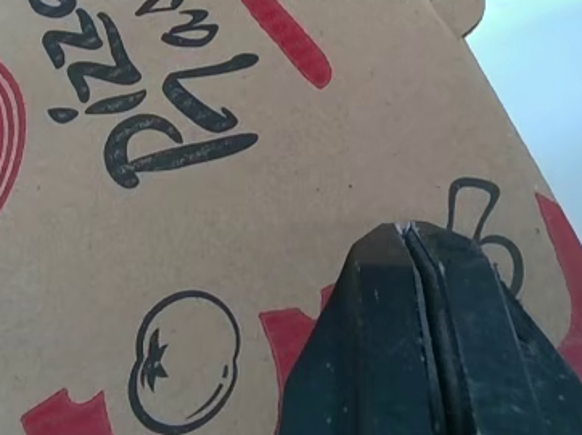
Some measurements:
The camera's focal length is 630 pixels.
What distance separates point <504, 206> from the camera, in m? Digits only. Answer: 0.096
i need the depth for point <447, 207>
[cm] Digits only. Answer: 10.0
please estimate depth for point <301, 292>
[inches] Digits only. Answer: 4.1
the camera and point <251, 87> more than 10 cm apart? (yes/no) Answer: Yes.
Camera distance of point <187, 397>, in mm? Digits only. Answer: 102
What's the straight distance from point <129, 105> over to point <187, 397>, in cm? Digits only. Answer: 6.2
